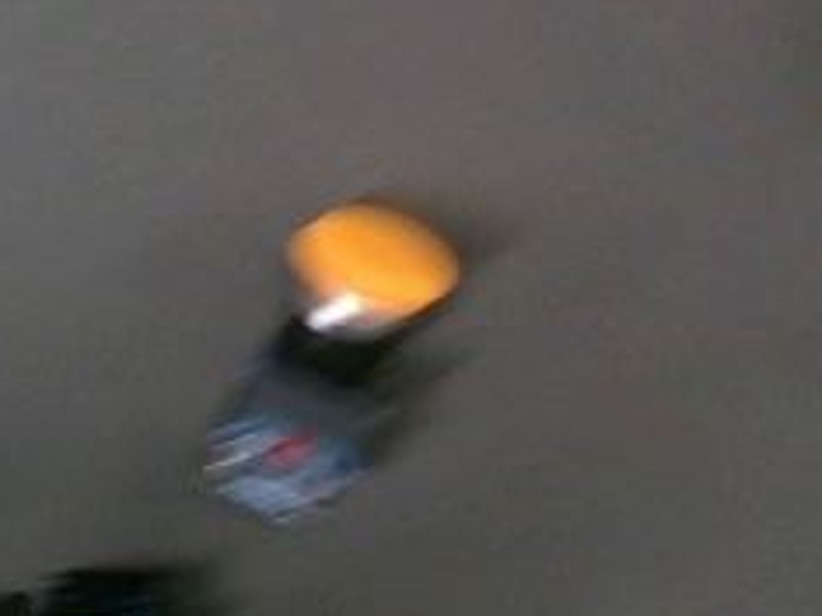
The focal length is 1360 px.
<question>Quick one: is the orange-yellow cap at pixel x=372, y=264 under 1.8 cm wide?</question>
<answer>no</answer>
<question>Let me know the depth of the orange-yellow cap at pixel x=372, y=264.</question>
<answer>34.9 cm</answer>
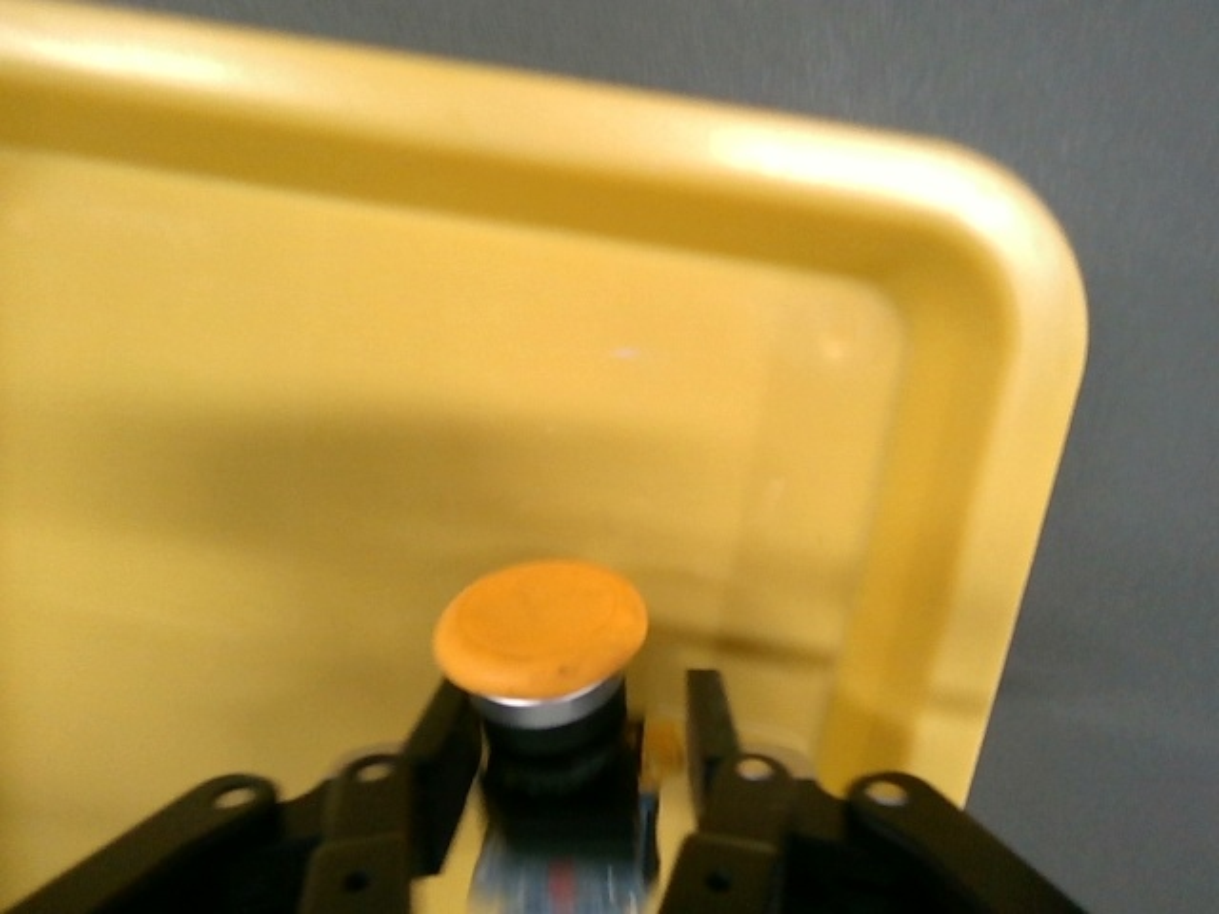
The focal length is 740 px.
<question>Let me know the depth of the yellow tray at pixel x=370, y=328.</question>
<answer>16.6 cm</answer>
